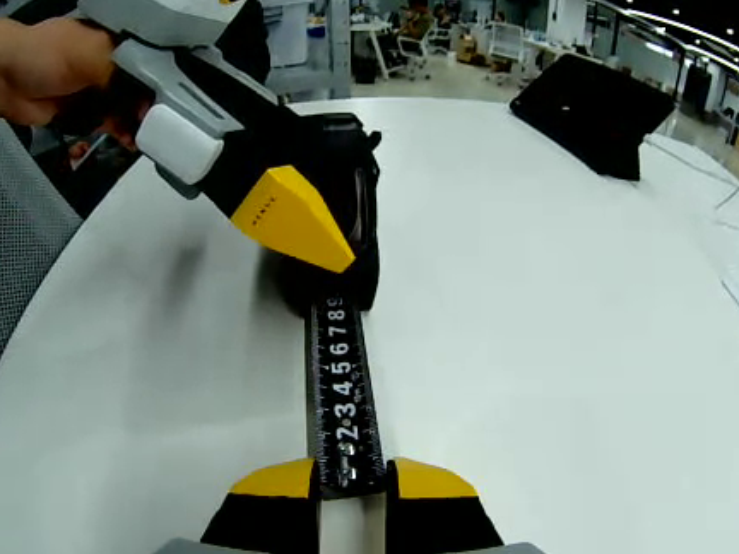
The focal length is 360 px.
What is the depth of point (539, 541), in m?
0.098
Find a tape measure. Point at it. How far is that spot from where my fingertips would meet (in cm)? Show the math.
Where the fingertips would meet: at (365, 445), depth ≈ 12.5 cm
Tape measure: at (344, 443), depth ≈ 11.4 cm
Forward = object depth − fingertip depth = 11.4 − 12.5 = -1.1 cm
Right of the fingertips ≈ -0.7 cm
Down from the fingertips ≈ -0.6 cm
Distance = √(forward² + right² + down²) = √((-1.1)² + (-0.7)² + (-0.6)²) = 1.4 cm
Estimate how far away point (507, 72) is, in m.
3.782
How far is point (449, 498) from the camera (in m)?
0.078
